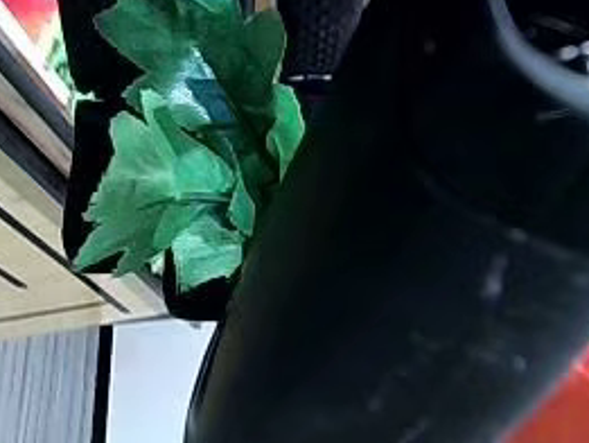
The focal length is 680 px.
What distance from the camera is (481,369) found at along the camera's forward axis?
72mm

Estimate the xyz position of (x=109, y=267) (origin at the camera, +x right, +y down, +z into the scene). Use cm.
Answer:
(-3.5, 0.9, 13.0)

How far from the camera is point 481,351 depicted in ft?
0.23

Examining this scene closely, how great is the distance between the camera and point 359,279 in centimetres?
7.1

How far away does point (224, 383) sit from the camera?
0.09 metres

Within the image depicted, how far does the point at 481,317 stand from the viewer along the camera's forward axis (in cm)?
6.8

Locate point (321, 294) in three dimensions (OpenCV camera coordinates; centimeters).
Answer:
(0.3, 0.8, 7.4)

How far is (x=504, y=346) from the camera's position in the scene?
7.0cm

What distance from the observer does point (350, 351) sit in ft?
0.25

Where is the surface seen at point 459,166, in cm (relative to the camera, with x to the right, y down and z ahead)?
(1.5, -0.5, 6.1)

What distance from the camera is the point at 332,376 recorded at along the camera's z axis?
0.08 meters

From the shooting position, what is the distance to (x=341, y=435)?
0.274 feet
